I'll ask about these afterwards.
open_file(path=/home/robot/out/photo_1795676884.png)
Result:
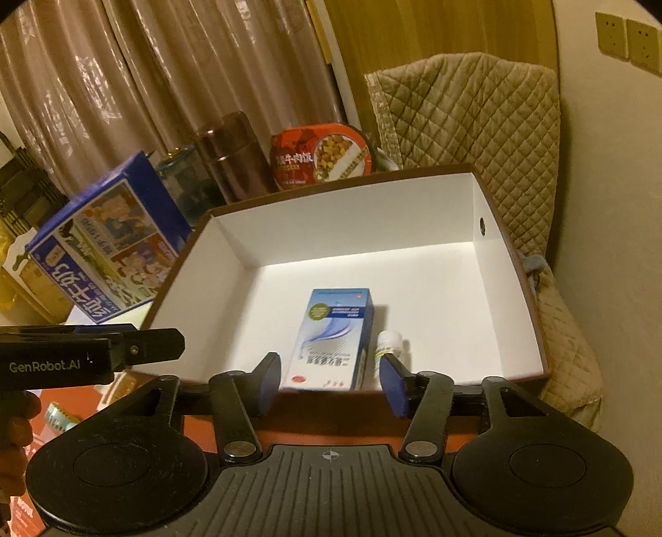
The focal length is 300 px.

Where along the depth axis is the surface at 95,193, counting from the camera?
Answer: 34 centimeters
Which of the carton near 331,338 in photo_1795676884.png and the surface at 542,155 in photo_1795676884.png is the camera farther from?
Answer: The surface at 542,155 in photo_1795676884.png
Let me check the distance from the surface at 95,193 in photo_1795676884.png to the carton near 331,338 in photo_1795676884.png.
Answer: 39 centimeters
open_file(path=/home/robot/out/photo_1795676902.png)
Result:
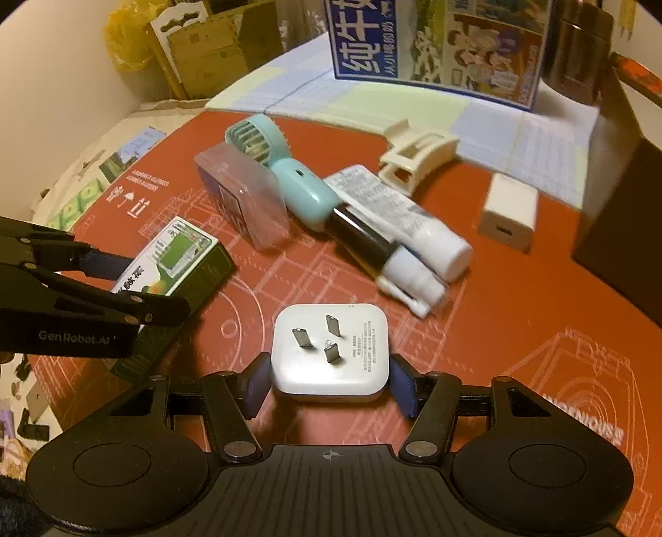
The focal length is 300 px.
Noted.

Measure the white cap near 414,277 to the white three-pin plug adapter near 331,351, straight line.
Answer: 8 centimeters
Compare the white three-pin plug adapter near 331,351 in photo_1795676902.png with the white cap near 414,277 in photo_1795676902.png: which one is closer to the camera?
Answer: The white three-pin plug adapter
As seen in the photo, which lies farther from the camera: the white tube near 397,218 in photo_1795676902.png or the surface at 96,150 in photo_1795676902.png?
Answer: The surface at 96,150 in photo_1795676902.png
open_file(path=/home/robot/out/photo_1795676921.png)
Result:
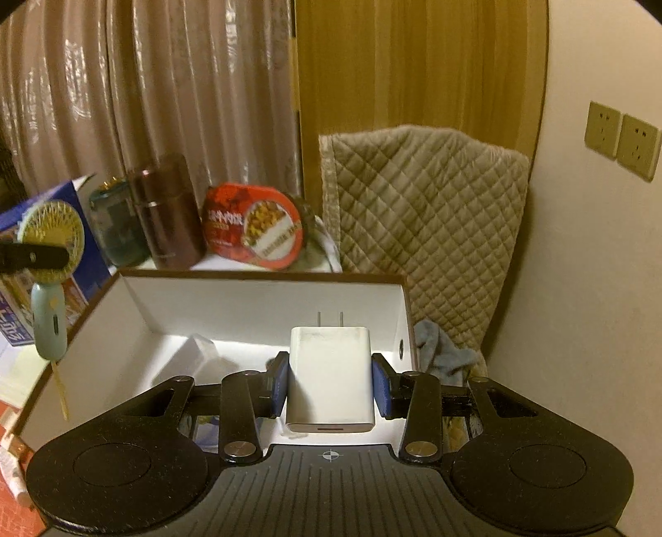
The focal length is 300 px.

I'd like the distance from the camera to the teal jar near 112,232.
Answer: 48 centimeters
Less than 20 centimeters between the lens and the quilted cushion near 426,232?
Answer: No
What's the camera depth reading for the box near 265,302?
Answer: 32 centimeters
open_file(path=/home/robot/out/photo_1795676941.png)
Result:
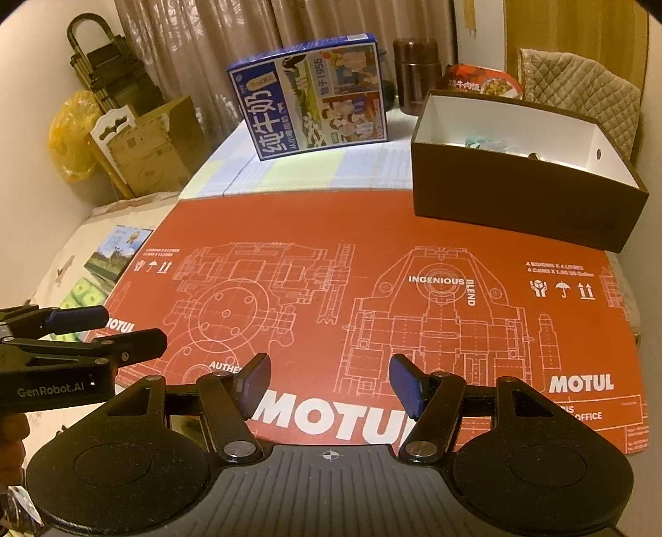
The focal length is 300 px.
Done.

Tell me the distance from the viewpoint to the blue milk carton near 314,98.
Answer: 51 centimeters
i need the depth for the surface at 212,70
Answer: 141 centimeters
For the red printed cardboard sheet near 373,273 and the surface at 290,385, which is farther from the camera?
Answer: The red printed cardboard sheet near 373,273
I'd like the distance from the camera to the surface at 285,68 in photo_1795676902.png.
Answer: 42 centimeters
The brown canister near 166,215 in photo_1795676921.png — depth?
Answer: 45 centimeters
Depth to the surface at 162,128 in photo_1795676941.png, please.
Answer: 105 centimeters
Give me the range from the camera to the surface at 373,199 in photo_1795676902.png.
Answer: 23 centimeters
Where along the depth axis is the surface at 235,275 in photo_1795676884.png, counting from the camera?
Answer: 44 centimeters
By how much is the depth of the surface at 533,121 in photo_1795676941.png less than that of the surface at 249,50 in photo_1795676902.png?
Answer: 45 centimeters
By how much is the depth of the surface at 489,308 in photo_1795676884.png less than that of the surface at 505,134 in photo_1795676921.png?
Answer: 20 centimeters
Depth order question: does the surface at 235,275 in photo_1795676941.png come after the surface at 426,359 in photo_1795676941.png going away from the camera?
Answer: Yes
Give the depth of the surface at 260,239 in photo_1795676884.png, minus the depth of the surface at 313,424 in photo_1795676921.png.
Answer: 31 centimeters
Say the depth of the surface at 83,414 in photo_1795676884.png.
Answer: 36 centimeters
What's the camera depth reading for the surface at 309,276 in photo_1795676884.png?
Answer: 42 centimeters
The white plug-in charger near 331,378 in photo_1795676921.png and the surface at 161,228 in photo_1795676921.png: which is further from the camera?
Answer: The surface at 161,228 in photo_1795676921.png
